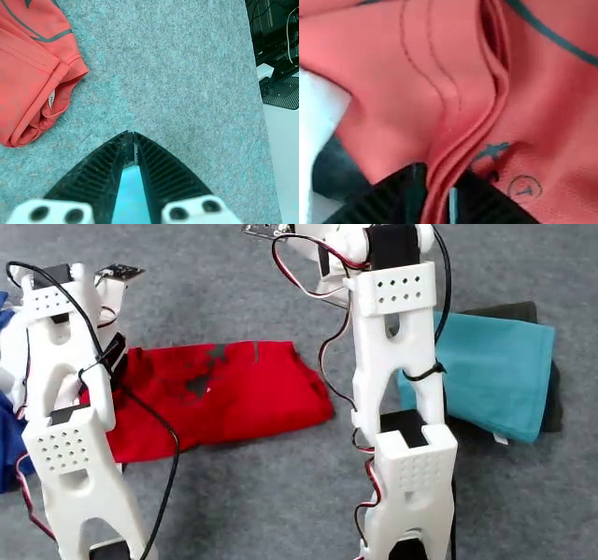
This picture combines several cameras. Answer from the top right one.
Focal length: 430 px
Operator: Between the surface at (554, 195) and the surface at (428, 1), how far is it, in inches?
Robot: Somewhere around 3.0 inches.
Operator: Straight-line distance, the surface at (508, 5) to the surface at (393, 194), in inches?
Robot: About 2.3 inches, straight-line.
Operator: How far back from the lens is the surface at (358, 54), in inches?
Robot: About 4.3 inches from the camera.
Operator: i need the depth for the surface at (435, 33)
(Unit: inches)
Robot: Close to 4.2 inches.
